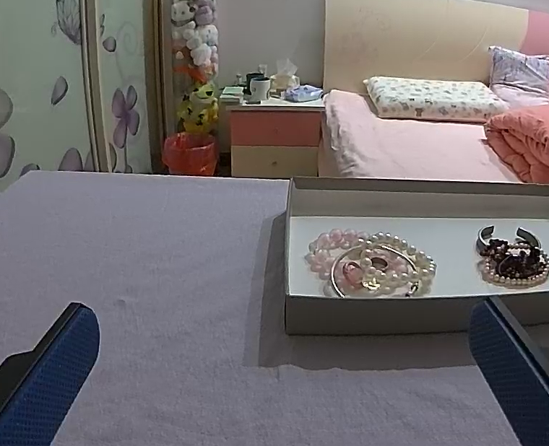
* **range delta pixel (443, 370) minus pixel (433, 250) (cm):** -13
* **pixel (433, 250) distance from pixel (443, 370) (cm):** 16
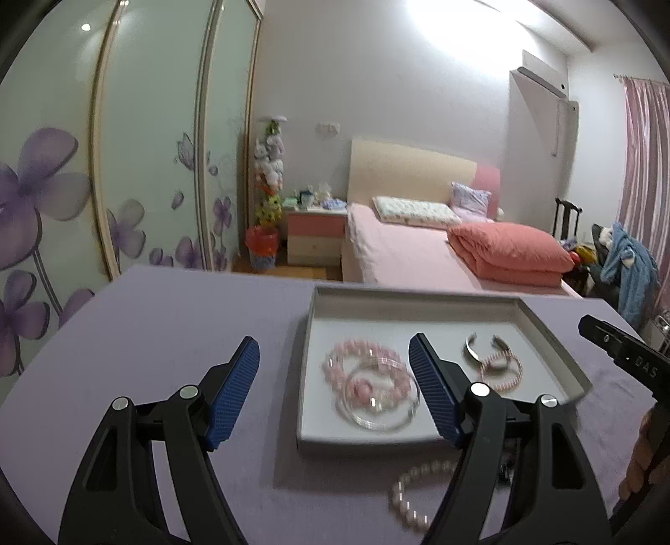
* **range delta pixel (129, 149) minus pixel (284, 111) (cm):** -119
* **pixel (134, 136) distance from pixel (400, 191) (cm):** 194
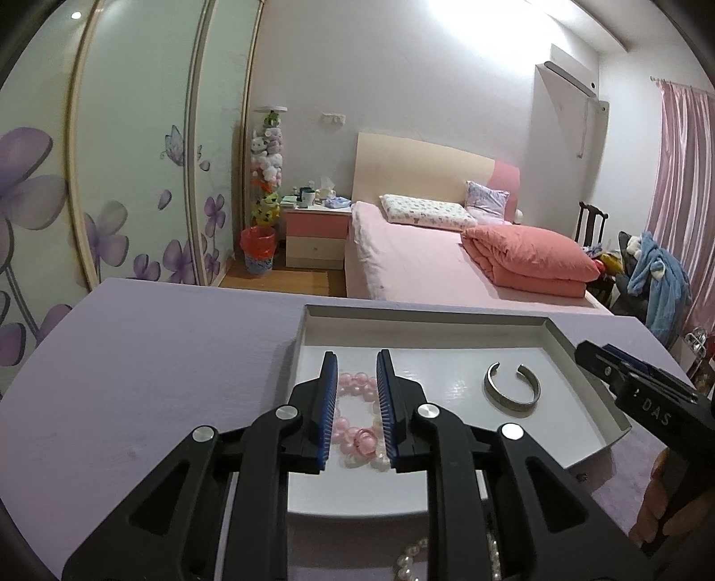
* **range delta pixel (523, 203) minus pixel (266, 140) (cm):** 53
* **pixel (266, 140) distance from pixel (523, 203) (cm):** 227
